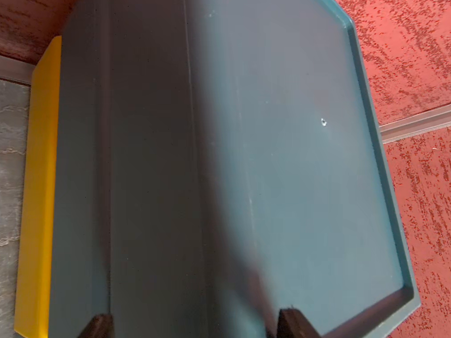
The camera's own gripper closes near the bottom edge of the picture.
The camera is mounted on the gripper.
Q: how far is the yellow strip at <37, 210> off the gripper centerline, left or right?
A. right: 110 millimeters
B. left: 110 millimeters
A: B.
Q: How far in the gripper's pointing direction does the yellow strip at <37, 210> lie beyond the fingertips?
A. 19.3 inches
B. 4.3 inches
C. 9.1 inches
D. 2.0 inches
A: B.
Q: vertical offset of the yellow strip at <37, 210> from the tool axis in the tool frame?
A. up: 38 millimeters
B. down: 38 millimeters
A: B.
